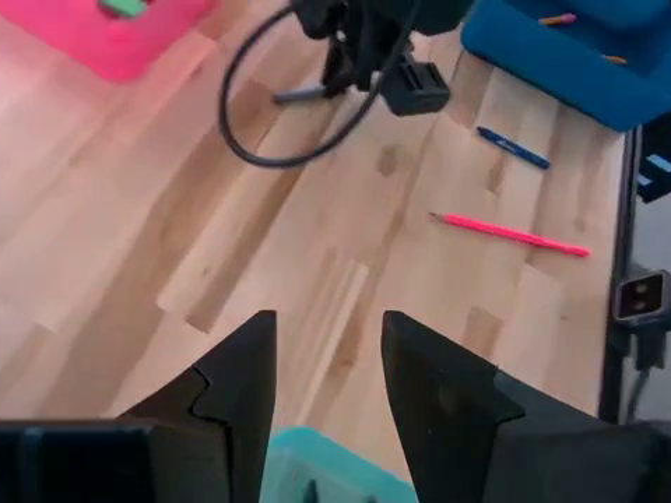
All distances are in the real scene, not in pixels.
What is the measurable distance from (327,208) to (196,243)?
0.384ft

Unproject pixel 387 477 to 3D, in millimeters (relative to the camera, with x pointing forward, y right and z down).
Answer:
(317, 36, 158)

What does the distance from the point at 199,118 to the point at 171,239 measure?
12.0 centimetres

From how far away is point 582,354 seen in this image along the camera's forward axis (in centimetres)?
42.3

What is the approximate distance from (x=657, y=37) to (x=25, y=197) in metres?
0.75

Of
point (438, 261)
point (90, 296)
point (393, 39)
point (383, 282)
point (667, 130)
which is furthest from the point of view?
point (667, 130)

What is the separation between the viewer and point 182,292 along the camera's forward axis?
321 millimetres

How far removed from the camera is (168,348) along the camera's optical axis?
30.2 centimetres

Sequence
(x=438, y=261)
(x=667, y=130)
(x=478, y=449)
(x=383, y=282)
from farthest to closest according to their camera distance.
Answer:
(x=667, y=130) > (x=438, y=261) > (x=383, y=282) > (x=478, y=449)

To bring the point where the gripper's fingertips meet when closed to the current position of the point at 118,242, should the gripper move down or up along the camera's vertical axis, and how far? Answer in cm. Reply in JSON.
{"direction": "up", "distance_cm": 2.7}

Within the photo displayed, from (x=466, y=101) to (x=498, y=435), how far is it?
507 mm

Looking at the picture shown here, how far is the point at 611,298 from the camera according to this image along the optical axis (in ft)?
1.52

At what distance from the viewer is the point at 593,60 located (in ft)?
1.69

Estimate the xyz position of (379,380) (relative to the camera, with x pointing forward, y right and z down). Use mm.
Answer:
(346, 33, 98)

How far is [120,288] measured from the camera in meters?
0.31

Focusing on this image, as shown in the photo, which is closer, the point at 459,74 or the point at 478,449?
the point at 478,449

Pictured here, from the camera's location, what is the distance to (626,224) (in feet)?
1.70

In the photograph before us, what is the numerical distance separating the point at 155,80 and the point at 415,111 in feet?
0.74

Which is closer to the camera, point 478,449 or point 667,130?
point 478,449

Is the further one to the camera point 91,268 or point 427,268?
point 427,268

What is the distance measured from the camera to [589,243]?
48.7cm

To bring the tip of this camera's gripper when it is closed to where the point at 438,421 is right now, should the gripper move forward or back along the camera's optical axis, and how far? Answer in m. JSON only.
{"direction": "back", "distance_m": 0.033}

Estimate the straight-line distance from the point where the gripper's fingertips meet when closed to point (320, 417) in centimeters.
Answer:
23.1

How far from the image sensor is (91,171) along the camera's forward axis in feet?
1.09

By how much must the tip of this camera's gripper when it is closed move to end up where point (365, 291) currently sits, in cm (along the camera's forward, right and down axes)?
(26.4, 2.3, 1.2)

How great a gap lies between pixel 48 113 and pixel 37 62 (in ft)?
0.18

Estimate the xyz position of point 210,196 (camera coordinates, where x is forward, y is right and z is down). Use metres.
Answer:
(0.360, -0.102, -0.045)
